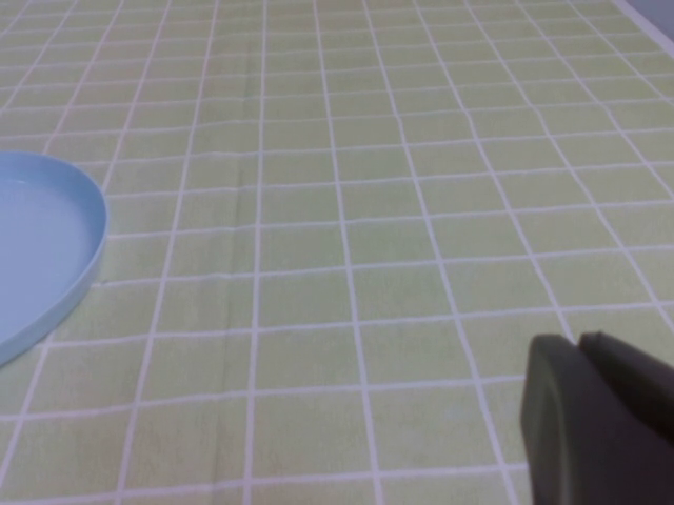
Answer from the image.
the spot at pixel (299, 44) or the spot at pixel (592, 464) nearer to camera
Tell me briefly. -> The closer one is the spot at pixel (592, 464).
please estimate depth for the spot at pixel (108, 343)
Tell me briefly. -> That's 0.32 m.
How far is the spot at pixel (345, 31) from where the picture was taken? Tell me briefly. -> Roughly 0.61 m.
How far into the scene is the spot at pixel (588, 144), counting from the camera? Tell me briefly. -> It's roughly 0.44 m from the lens.
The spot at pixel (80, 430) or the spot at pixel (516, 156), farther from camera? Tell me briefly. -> The spot at pixel (516, 156) is the more distant one.
